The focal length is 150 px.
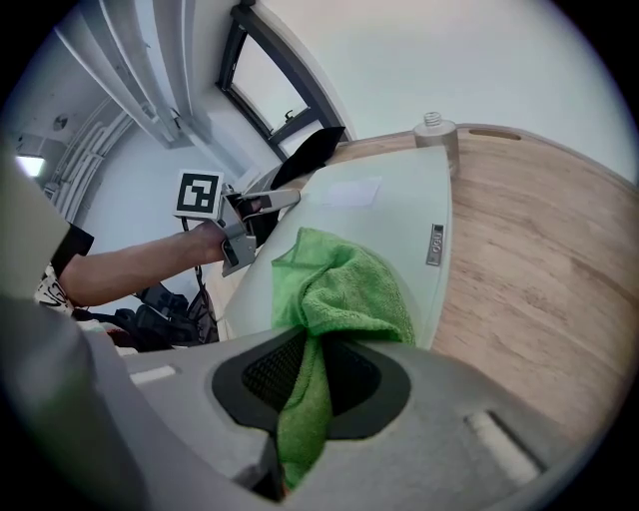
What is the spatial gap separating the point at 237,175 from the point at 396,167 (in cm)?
223.0

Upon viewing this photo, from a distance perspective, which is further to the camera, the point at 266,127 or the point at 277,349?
the point at 266,127

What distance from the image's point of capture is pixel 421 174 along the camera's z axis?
13.8 cm

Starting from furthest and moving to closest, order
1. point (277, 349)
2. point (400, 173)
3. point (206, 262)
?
point (206, 262), point (400, 173), point (277, 349)

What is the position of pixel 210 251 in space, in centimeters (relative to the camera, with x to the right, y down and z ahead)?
(-15.5, -0.4, 19.3)

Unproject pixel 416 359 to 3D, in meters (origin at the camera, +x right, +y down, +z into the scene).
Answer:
(0.046, 0.049, 0.054)

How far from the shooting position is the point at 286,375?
7.6 cm

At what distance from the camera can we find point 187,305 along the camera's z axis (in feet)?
6.132

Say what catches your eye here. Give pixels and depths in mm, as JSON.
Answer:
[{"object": "cloth", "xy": [343, 283], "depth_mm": 109}, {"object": "board", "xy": [390, 216], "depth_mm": 133}]

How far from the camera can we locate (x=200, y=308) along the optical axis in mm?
1996

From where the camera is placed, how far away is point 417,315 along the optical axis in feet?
0.304

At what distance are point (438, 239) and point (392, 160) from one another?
14.6 cm

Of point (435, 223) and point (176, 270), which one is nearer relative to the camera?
point (435, 223)

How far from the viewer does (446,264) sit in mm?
85

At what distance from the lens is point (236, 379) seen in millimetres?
42

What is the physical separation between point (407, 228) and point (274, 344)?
130 mm

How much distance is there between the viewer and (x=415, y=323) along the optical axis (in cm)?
9.6

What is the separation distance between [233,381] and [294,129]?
145.5cm
